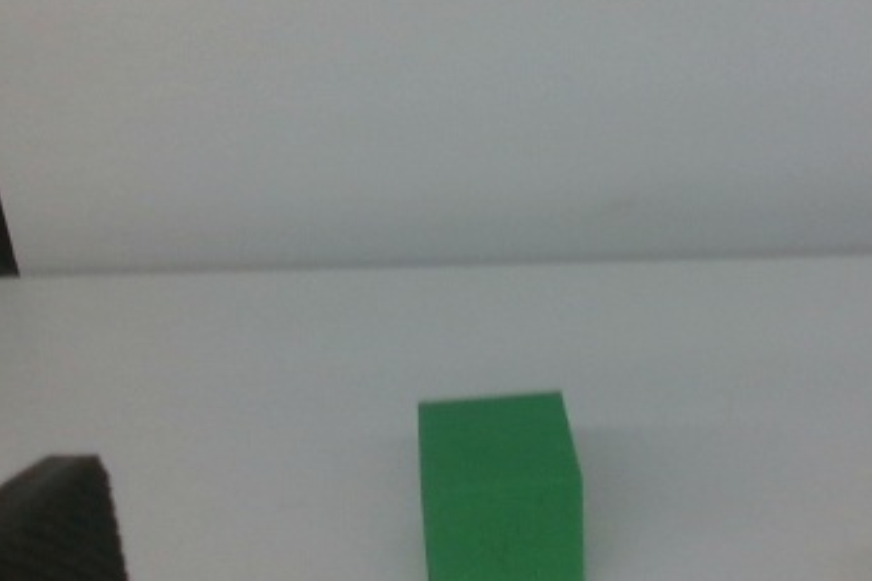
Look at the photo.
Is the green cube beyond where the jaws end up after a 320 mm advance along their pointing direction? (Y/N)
N.

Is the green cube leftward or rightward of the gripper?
left

